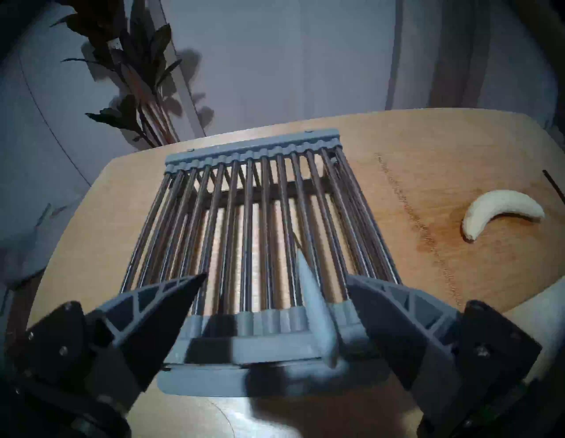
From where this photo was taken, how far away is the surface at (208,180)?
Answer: ~9.0 inches
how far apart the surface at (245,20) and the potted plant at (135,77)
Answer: ~27.6 inches
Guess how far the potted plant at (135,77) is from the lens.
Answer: ~39.5 inches
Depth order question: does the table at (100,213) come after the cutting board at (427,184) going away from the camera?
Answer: yes
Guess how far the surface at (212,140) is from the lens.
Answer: ~18.0 inches
